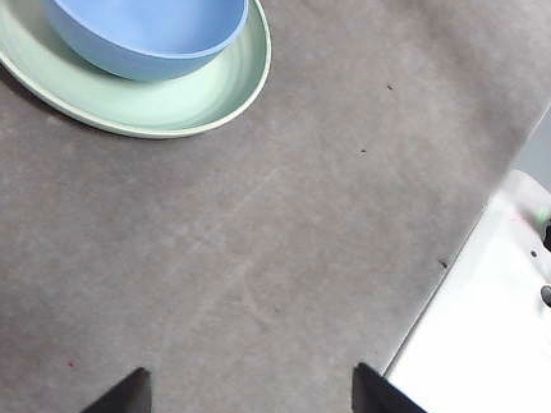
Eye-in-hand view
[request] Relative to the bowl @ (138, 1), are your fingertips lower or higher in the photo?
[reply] lower
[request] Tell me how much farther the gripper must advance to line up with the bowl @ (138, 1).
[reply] 0.345 m
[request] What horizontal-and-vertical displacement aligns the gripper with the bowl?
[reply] left 0.083 m, then up 0.087 m
